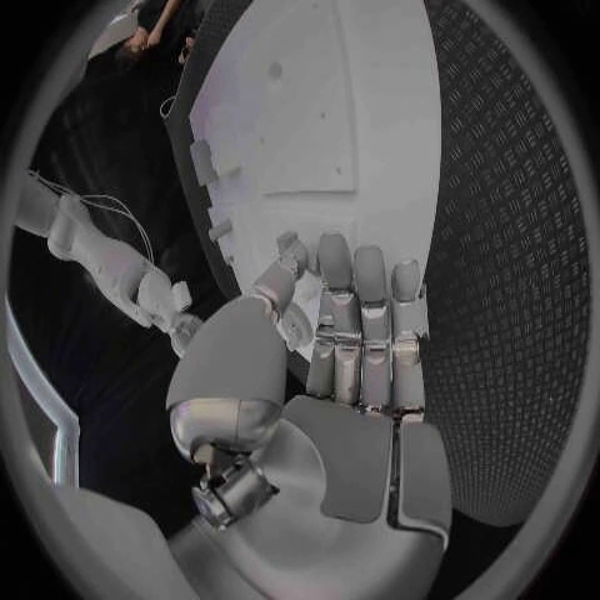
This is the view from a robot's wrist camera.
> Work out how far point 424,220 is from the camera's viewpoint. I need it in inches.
I'd say 3.1 inches.
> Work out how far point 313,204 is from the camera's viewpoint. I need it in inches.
I'd say 5.2 inches.
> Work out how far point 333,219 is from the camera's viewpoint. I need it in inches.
I'd say 4.8 inches.
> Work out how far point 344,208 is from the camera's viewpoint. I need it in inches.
I'd say 4.5 inches.
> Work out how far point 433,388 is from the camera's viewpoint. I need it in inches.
I'd say 4.9 inches.
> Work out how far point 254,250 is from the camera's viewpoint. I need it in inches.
I'd say 9.5 inches.
